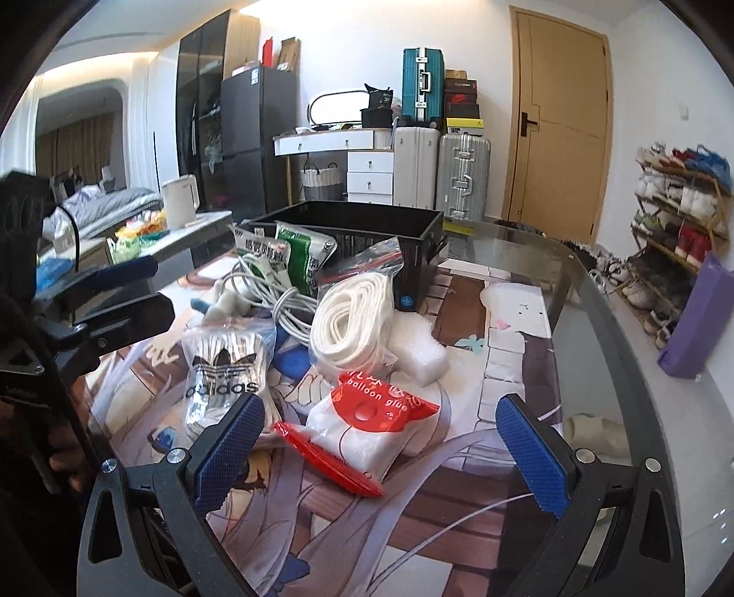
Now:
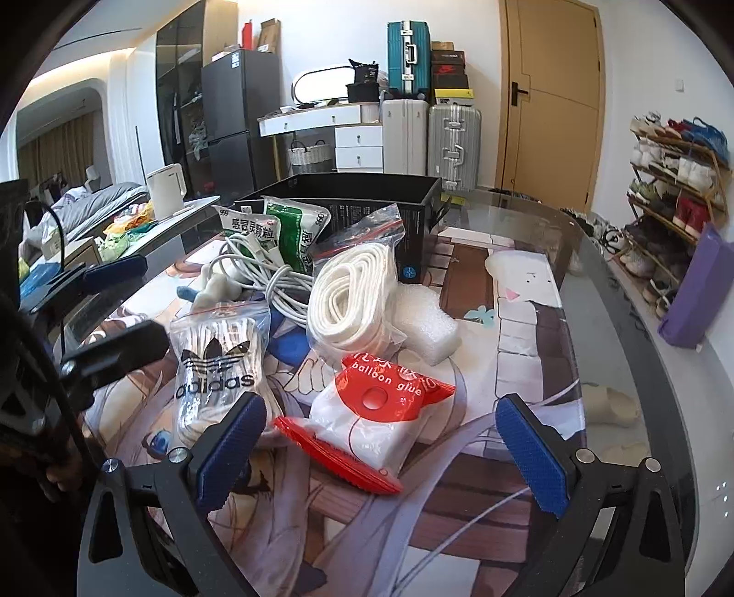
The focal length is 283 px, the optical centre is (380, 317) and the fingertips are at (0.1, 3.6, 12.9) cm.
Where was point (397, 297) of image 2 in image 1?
[393, 323]
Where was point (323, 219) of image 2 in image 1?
[330, 248]
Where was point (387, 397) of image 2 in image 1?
[376, 411]
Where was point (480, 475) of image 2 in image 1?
[458, 487]
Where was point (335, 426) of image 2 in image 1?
[328, 432]
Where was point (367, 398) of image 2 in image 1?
[359, 410]
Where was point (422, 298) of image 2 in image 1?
[415, 325]
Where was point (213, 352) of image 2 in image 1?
[222, 361]
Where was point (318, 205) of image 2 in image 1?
[326, 233]
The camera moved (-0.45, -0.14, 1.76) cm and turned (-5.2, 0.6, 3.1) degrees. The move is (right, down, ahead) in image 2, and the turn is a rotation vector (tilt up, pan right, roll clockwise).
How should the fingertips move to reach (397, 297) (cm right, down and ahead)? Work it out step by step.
In image 1: (393, 323)
Lens distortion: small
Without the rotation = (393, 323) rotated by (5.2, -0.6, -3.1) degrees = (390, 297)
Shift in x = 390 - 397 = -7 px, too small to triangulate
Depth by eye ≈ 18.4 cm
Right of the camera = (x - centre x) * depth / focal length = (397 - 380) * 18.4 / 283 = 1.1 cm
Down from the camera = (y - centre y) * depth / focal length = (297 - 317) * 18.4 / 283 = -1.3 cm
From the fingertips = (right, down, depth) - fingertips = (1.1, -1.3, 18.4) - (0.1, 3.6, 12.9) = (1.0, -4.9, 5.5) cm
Is that point where the fingertips would close? no
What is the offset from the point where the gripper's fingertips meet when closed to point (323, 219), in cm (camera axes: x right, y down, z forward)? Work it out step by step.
In image 1: (330, 248)
Lens distortion: small
Without the rotation = (330, 248) rotated by (5.2, -0.6, -3.1) degrees = (321, 223)
Shift in y = 223 - 219 = 4 px, too small to triangulate
Depth by eye ≈ 19.8 cm
Right of the camera ≈ -4.2 cm
Down from the camera ≈ -7.3 cm
From the fingertips = (right, down, depth) - fingertips = (-4.2, -7.3, 19.8) - (0.1, 3.6, 12.9) = (-4.3, -10.9, 6.9) cm
Is that point where the fingertips would close? no
